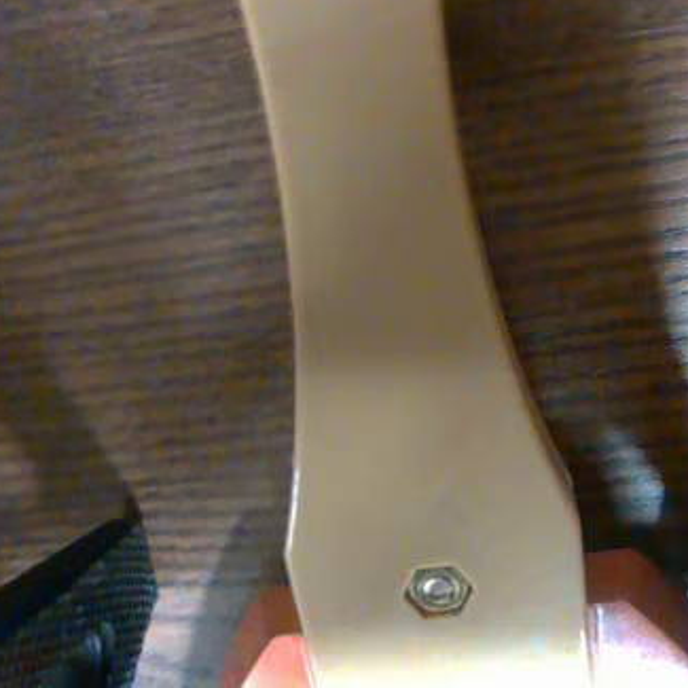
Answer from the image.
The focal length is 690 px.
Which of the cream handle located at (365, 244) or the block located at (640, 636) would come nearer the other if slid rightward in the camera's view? The cream handle
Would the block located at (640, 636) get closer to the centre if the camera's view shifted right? Yes
